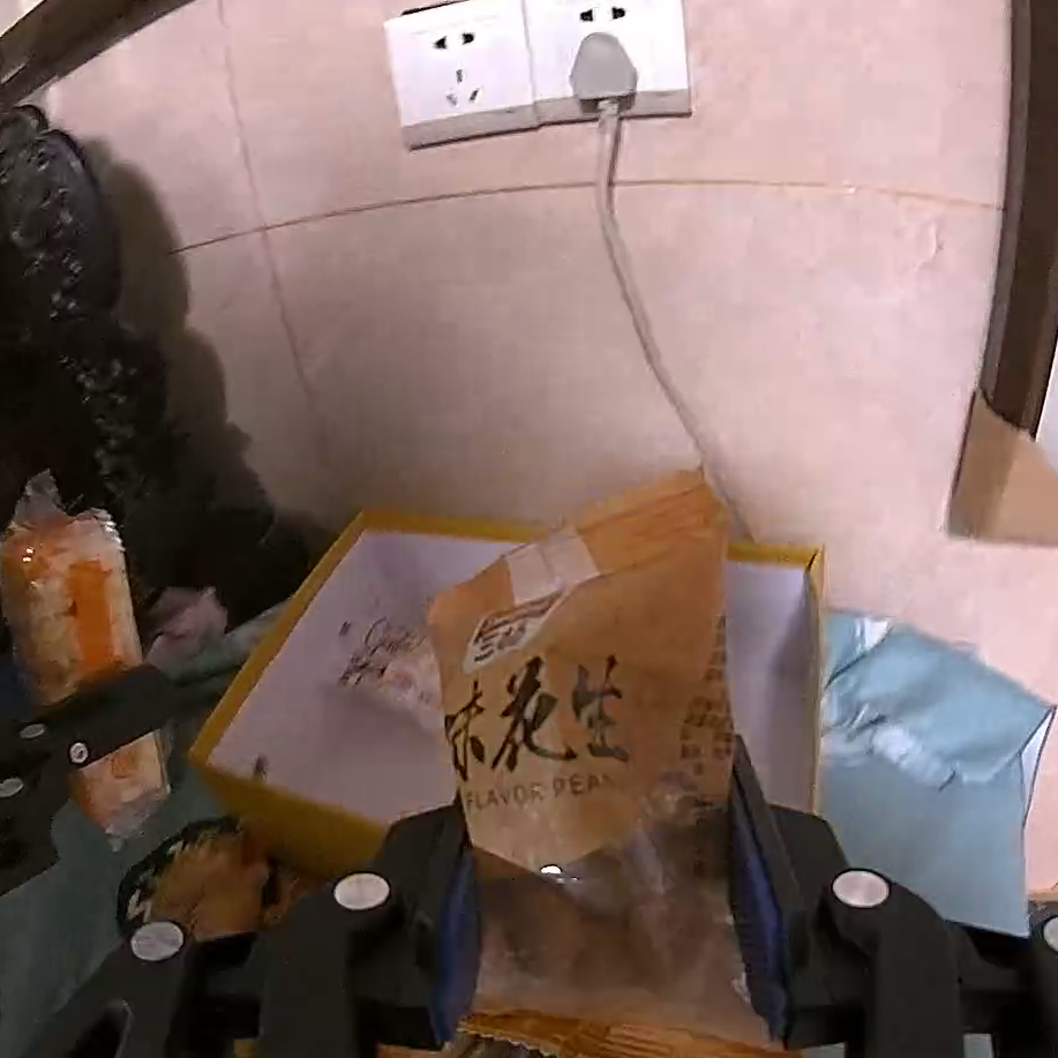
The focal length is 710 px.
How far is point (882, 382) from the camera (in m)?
0.400
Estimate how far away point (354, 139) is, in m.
0.361
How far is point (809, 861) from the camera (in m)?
0.084
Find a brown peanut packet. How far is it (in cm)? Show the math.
Pixel: (586, 700)
Edges: (457, 777), (731, 757)
Size in the image = sqrt((731 - 457)**2 + (777 - 757)**2) = 275 px
True size ~ 3.9 cm
Distance from the camera = focal length * true size / size in the image = 710 * 3.9 / 275 = 10.1 cm
